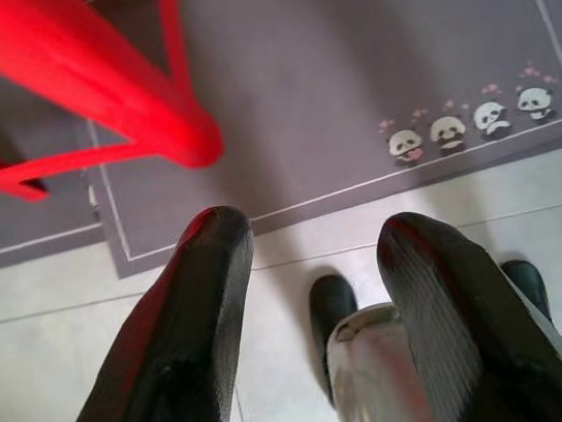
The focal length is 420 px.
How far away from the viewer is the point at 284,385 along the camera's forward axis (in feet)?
2.07

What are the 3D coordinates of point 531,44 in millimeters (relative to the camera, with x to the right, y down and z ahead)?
(373, -247, 601)

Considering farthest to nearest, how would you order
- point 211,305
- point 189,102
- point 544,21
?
1. point 544,21
2. point 189,102
3. point 211,305

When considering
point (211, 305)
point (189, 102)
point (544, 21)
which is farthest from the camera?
point (544, 21)

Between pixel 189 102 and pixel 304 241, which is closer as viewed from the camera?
pixel 189 102

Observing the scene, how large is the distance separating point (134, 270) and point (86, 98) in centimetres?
34.6

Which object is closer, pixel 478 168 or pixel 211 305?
pixel 211 305

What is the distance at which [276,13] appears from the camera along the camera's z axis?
2.089 feet

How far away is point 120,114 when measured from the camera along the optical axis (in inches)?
16.17

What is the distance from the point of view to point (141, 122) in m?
0.44

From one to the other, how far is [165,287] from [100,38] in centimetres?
34.8

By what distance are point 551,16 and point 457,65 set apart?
15.7 cm

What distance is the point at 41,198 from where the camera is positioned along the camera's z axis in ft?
2.17

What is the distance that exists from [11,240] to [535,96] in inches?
32.89

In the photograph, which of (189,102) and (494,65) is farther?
(494,65)

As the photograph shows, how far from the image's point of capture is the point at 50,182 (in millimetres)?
663

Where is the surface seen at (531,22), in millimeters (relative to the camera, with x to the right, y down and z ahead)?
(374, -282, 602)

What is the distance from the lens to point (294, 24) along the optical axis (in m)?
0.63

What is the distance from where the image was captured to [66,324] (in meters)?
0.67

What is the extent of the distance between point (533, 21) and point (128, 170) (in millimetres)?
653

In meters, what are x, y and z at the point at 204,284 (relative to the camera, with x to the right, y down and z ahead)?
(-0.012, 0.012, 0.067)

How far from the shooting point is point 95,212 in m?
0.66

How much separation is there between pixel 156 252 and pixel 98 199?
4.91 inches
